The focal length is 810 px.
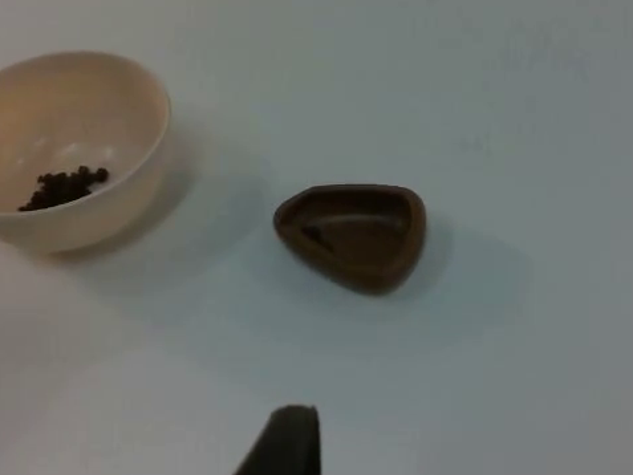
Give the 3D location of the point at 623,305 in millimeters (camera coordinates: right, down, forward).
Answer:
(174, 39, 454)

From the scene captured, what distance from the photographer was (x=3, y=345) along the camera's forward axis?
48.2 centimetres

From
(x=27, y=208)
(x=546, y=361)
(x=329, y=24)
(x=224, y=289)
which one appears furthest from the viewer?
(x=329, y=24)

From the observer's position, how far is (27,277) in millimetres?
514

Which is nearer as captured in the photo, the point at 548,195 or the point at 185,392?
the point at 185,392

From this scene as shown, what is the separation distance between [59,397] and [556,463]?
0.267 metres

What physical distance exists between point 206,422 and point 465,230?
0.196 metres

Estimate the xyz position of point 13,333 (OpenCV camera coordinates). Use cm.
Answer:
(-17.7, 5.7, 48.7)

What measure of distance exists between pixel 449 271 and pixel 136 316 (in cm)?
18.8

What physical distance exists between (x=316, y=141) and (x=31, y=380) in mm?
243

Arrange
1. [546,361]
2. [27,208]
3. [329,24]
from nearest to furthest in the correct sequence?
[546,361] → [27,208] → [329,24]

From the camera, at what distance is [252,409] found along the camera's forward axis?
1.429ft

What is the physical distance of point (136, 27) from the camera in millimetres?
685

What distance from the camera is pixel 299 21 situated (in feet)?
2.197

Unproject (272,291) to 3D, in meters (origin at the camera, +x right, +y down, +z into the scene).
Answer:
(-0.026, 0.032, 0.488)

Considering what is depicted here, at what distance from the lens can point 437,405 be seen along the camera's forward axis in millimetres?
425

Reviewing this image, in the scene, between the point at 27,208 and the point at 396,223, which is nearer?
the point at 396,223

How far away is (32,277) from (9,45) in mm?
258

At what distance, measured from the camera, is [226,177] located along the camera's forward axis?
1.826 feet

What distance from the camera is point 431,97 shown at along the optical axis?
23.27 inches

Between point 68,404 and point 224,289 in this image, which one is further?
point 224,289

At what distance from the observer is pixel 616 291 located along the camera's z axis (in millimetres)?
462

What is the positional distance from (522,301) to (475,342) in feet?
0.132
